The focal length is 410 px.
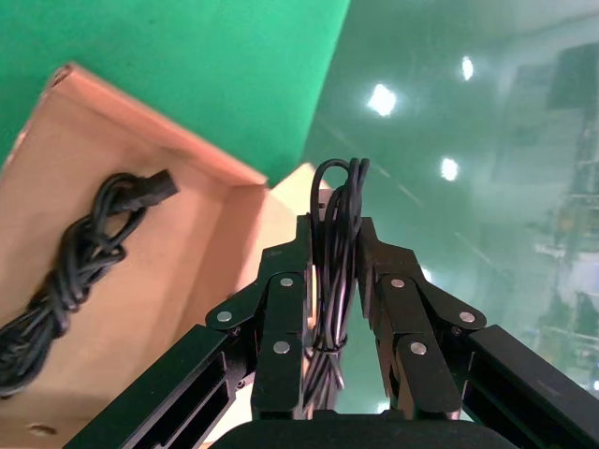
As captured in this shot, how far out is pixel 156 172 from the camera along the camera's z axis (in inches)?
14.17

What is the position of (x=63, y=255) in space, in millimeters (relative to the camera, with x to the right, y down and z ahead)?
(-176, 23, 307)

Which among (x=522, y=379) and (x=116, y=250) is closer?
(x=522, y=379)

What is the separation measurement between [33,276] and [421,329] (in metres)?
0.30

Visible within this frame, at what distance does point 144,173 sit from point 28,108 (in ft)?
0.30

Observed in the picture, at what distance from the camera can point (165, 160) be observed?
0.36 metres

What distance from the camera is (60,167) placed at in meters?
0.31

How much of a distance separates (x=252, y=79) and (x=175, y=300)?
0.770ft

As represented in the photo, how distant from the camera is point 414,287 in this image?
4.19 inches

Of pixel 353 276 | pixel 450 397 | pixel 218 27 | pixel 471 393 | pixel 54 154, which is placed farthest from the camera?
pixel 218 27

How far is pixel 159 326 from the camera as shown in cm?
36.5

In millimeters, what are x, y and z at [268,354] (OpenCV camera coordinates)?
(-6, 27, 84)

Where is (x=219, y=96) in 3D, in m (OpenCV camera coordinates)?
(-0.078, -0.124, 0.400)

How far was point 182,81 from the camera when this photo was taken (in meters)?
0.38

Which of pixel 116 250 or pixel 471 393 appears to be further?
pixel 116 250

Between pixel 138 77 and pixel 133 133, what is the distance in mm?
48

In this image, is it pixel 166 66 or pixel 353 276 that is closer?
pixel 353 276

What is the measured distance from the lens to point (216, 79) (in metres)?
0.40

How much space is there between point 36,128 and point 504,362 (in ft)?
1.09

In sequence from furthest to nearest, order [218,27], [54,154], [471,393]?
[218,27] > [54,154] > [471,393]

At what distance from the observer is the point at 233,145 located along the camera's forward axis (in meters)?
0.41

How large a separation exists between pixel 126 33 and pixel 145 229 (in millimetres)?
163

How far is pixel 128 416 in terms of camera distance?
0.235ft
